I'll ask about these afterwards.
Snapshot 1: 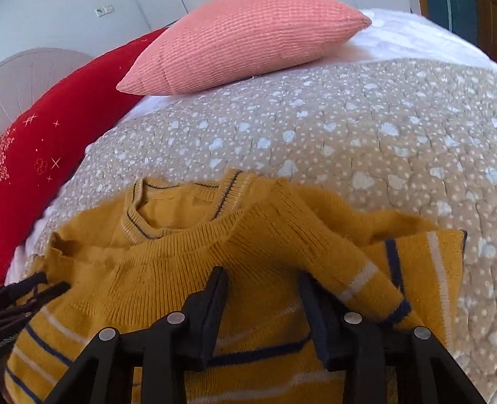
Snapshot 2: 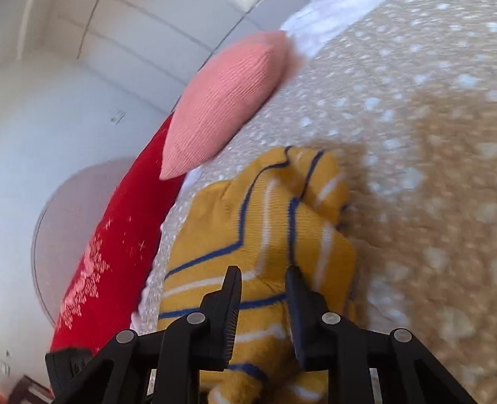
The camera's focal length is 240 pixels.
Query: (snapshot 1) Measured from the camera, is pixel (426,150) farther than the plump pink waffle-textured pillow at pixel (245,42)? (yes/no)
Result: No
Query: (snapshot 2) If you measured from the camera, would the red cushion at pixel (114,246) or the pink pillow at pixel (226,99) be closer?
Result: pink pillow
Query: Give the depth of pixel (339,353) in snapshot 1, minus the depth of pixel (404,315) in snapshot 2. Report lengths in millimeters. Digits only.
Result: -32
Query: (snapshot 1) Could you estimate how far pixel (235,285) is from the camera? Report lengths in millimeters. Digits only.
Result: 113
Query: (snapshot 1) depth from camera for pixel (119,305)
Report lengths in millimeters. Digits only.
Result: 121
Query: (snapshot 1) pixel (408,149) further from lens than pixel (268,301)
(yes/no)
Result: Yes
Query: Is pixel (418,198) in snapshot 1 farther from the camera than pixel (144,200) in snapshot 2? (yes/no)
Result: No
